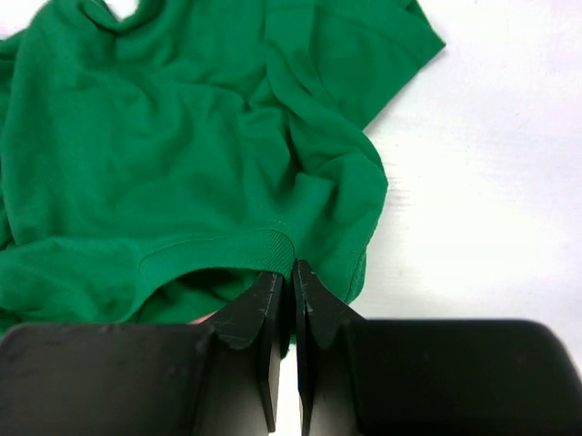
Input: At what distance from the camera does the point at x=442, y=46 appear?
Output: 251mm
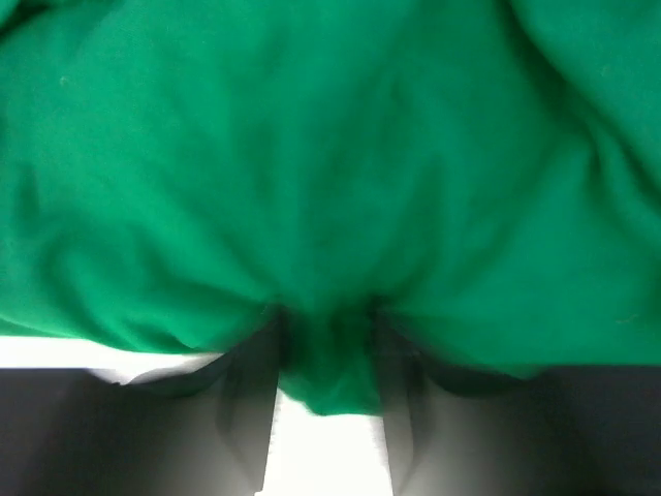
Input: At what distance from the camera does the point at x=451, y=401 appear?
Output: 48mm
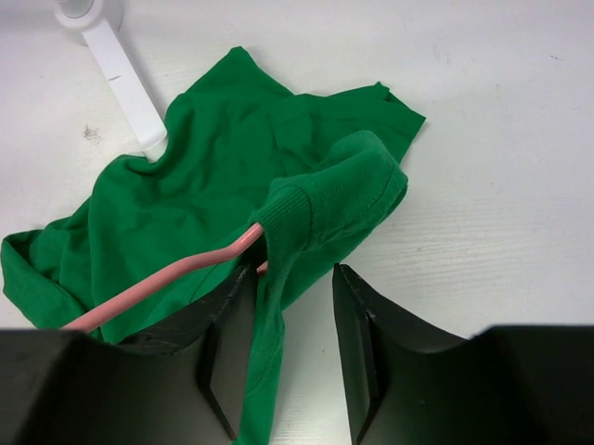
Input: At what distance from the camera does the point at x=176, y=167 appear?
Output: 329mm
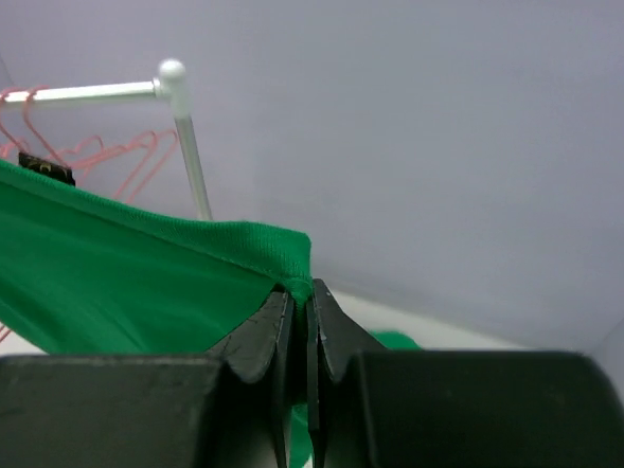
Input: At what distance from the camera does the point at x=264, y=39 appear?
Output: 605mm
